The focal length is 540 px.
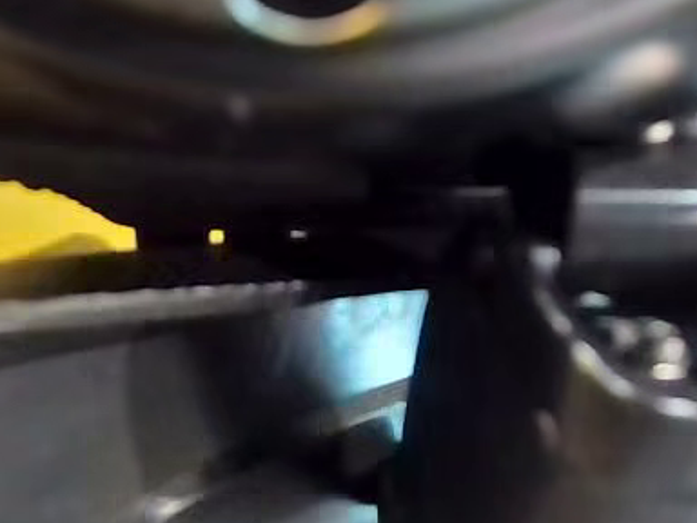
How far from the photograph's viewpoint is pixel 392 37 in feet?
0.16

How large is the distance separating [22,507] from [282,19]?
7.9cm

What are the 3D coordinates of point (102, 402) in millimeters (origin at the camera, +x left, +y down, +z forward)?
(36, 21, 75)

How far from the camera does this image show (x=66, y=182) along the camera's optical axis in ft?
0.20

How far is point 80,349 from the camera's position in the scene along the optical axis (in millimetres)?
60

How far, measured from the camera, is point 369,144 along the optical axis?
0.06m

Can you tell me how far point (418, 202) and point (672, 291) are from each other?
0.03 metres

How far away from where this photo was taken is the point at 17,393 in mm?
62

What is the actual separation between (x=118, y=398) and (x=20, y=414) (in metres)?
0.01

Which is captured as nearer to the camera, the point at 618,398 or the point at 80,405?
the point at 618,398

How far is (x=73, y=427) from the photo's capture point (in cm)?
7.5

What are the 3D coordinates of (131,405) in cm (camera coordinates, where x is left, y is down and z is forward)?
(3.3, 2.2, 7.7)

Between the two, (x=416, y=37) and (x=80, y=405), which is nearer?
(x=416, y=37)

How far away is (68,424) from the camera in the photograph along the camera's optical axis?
7.4 centimetres

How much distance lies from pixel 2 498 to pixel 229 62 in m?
0.07

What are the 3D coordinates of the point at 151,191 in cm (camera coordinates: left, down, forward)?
(2.3, -0.8, 6.3)

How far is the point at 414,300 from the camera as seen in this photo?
0.07m

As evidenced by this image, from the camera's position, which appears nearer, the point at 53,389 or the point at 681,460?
the point at 681,460

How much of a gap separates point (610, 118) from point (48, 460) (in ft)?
0.28

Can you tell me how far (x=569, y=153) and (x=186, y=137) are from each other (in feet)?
0.12

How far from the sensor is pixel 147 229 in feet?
0.24
